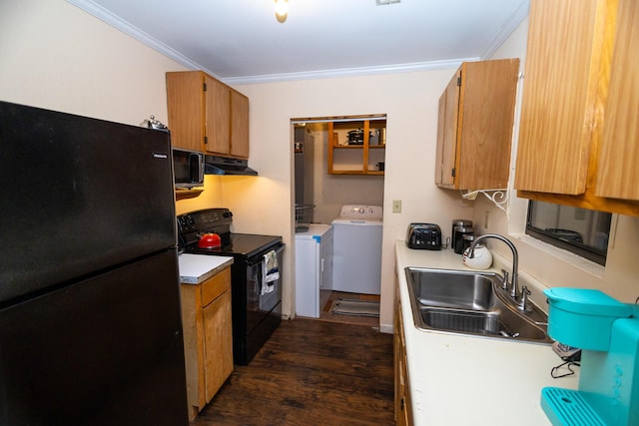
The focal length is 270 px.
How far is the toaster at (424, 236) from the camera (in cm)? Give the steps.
Edge pixels: (406, 237), (442, 237)
Real span ≈ 29.3 cm
Span in the image = 442 − 406 = 36 px
Distance from the camera = focal length × real span ÷ span in the image = 270 × 29.3 ÷ 36 = 219.8 cm
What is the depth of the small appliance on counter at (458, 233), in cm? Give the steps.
Edge pixels: (456, 219), (456, 252)
Real span ≈ 26.2 cm
Span in the image = 252 − 219 = 33 px
Distance from the camera = focal length × real span ÷ span in the image = 270 × 26.2 ÷ 33 = 214.4 cm
